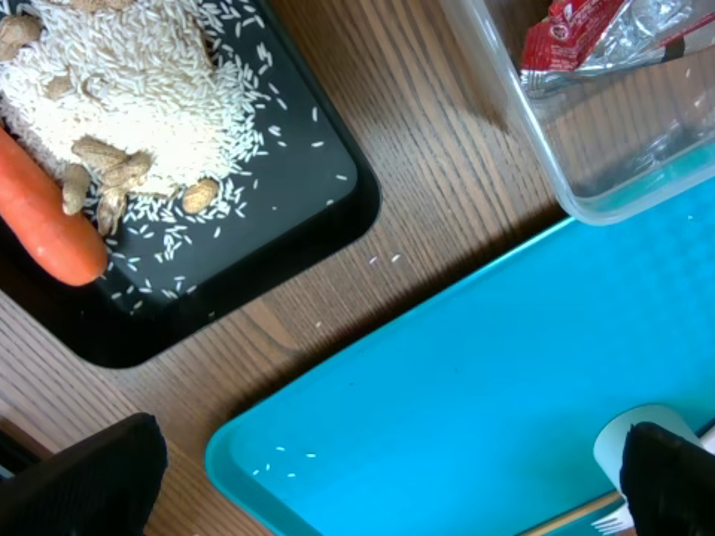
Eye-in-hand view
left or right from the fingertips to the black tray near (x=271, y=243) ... left
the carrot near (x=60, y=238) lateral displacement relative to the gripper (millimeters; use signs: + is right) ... -166
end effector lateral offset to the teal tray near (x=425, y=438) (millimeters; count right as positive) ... 23
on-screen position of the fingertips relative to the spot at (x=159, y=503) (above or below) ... above
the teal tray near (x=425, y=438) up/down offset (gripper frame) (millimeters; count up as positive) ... -204
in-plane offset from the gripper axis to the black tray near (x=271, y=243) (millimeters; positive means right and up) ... -71, -38
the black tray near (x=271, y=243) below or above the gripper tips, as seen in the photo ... above
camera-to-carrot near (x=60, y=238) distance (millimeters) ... 239
